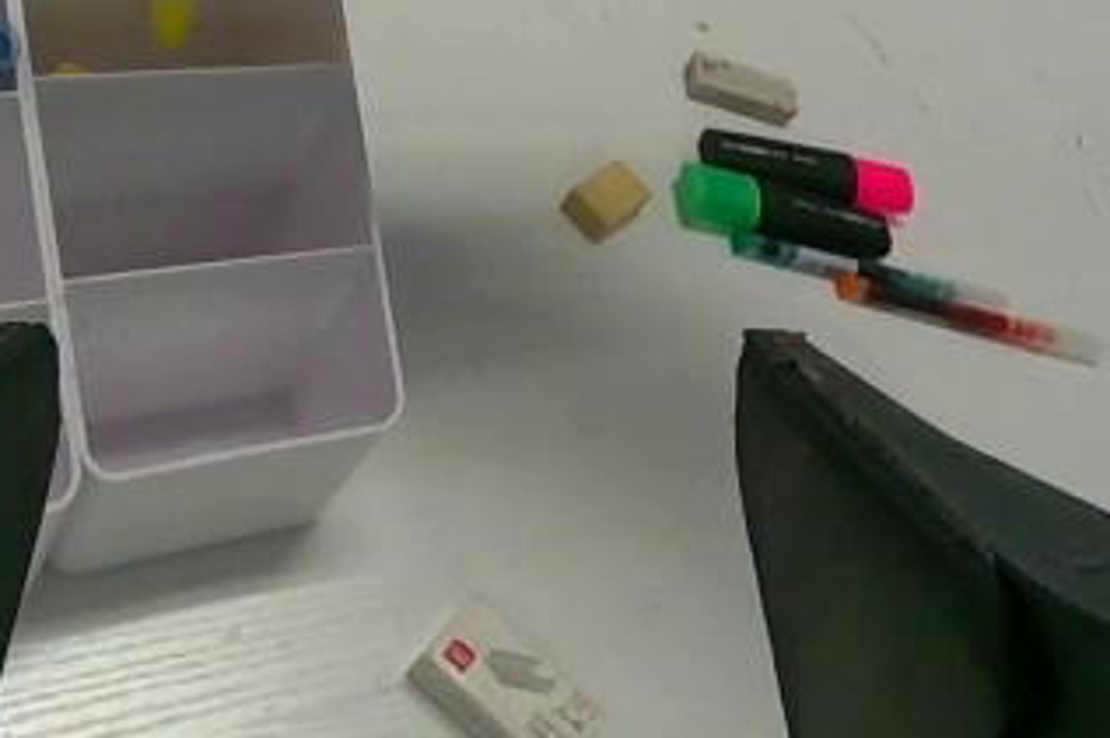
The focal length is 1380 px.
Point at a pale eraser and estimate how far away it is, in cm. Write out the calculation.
Location: (744, 85)
Edge pixels: (685, 71), (795, 108)
Size in pixels = sqrt((795 - 685)^2 + (108 - 71)^2) = 116 px
Physical size ≈ 5.6 cm
Distance from the camera = focal length * physical size / size in pixels = 1380 * 5.6 / 116 = 66.6 cm
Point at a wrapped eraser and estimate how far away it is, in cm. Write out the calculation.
Location: (502, 694)
Edge pixels: (474, 735), (545, 657)
Size in pixels = sqrt((545 - 474)^2 + (735 - 657)^2) = 105 px
Physical size ≈ 3.2 cm
Distance from the camera = focal length * physical size / size in pixels = 1380 * 3.2 / 105 = 42.1 cm
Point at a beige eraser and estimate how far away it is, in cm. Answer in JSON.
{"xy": [604, 201], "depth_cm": 56.3}
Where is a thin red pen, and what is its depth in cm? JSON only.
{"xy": [940, 309], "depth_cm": 61.5}
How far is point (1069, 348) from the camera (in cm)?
63.7
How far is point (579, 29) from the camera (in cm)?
63.9
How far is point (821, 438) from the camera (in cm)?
11.6
